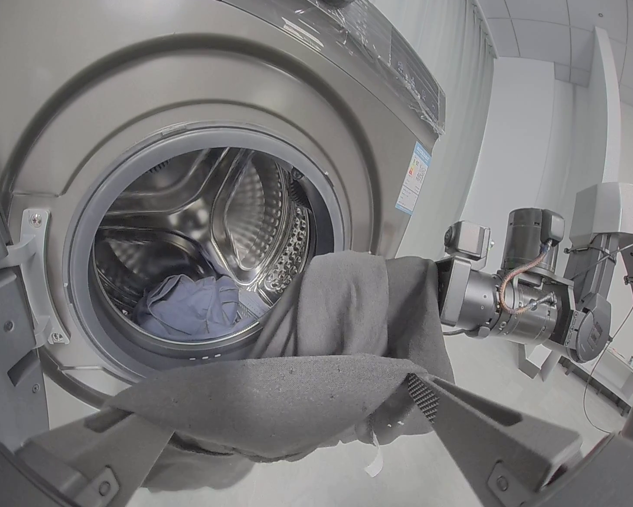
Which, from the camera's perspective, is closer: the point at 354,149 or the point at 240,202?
the point at 354,149

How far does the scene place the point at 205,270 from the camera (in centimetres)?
49.9

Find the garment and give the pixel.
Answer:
[272,399]

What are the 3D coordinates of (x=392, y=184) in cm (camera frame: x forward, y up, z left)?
(31.6, 10.0, -11.1)

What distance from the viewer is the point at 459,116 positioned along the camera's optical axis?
146.7 cm

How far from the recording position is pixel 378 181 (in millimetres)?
296

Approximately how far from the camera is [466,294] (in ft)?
0.541

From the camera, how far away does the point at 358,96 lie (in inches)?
8.61

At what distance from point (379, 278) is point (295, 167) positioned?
0.437 ft

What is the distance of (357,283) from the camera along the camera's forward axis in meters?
0.185

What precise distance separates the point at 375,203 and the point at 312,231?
103mm

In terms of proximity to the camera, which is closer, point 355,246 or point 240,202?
point 355,246

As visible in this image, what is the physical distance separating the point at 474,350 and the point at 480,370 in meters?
0.257

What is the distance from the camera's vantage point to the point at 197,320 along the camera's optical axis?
1.128 feet

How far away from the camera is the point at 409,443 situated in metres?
0.538

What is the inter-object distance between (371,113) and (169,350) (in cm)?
40.9

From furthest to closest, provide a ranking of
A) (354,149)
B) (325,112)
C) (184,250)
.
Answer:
1. (184,250)
2. (354,149)
3. (325,112)

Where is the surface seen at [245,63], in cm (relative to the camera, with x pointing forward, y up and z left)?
(15.1, 16.2, 5.7)
